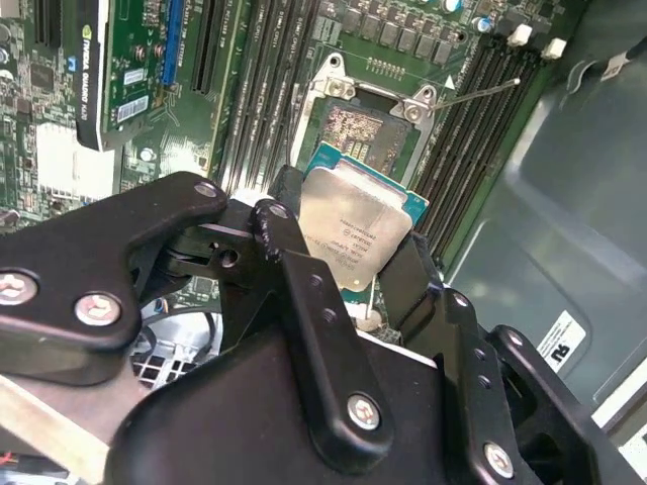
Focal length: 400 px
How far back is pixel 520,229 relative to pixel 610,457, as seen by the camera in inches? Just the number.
5.3
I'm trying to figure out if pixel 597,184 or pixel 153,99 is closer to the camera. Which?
pixel 597,184
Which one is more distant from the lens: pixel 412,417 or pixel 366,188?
pixel 366,188
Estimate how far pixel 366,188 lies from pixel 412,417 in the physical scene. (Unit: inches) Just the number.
3.2
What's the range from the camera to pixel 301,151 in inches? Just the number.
9.6
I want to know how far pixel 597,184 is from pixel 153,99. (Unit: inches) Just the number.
8.7
